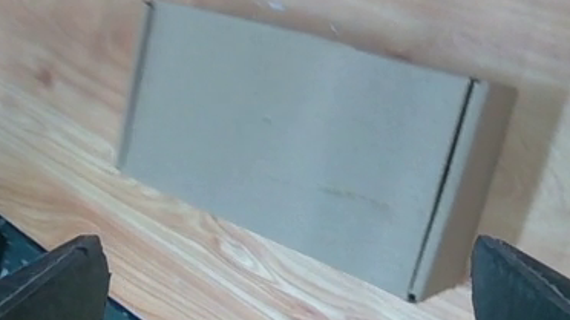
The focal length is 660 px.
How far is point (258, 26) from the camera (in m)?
0.299
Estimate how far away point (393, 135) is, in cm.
26.3
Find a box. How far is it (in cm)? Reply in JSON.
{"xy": [328, 143], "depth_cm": 28.0}
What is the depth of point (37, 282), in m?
0.111
